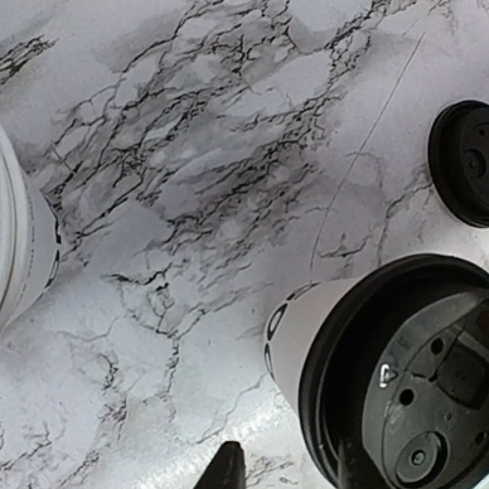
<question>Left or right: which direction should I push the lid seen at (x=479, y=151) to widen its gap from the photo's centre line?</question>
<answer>right</answer>
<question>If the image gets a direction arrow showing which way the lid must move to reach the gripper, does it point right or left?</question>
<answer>left</answer>
